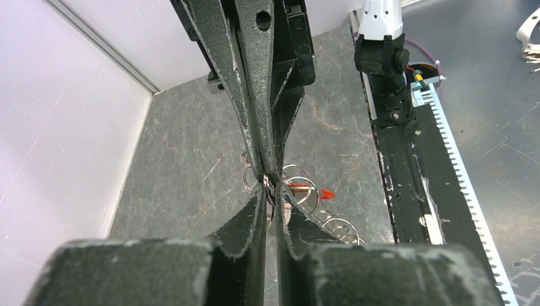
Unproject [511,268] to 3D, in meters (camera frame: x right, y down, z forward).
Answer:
(0.323, 0.156, 0.372)

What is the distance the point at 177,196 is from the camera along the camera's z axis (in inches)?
27.31

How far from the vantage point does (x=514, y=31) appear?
1.767 ft

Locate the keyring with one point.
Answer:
(298, 185)

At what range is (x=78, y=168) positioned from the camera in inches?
28.53

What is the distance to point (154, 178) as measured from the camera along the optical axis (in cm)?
76.7

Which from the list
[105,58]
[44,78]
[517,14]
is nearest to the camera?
[517,14]

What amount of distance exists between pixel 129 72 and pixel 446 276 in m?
1.08

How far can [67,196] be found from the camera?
68.5cm

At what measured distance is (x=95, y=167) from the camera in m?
0.77

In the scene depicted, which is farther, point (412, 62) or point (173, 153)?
point (173, 153)

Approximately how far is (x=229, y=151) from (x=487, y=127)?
53.4 centimetres

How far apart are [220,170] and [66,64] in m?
0.53

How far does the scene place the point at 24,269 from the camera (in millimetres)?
581

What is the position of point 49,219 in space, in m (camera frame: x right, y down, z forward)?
(-0.529, 0.155, 0.642)

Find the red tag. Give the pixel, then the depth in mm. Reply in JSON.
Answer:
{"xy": [327, 193], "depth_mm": 536}

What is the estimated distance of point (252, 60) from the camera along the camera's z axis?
13.6 cm

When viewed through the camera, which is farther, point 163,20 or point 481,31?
point 163,20

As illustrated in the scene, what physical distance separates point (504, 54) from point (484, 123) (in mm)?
163
